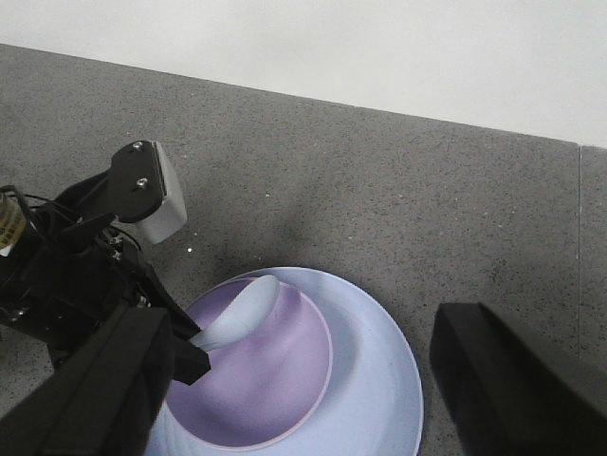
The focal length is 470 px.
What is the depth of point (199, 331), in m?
0.350
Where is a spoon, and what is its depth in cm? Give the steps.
Position in the image: (248, 311)
Edge pixels: (228, 305), (253, 331)
Size in the image = √((253 − 228)² + (331 − 305)²) = 36 px
Physical size ≈ 2.6 cm
Distance = focal length × physical size ÷ size in the image = 470 × 2.6 ÷ 36 = 33.9 cm
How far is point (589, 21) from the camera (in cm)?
46.1
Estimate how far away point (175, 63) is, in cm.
69.6
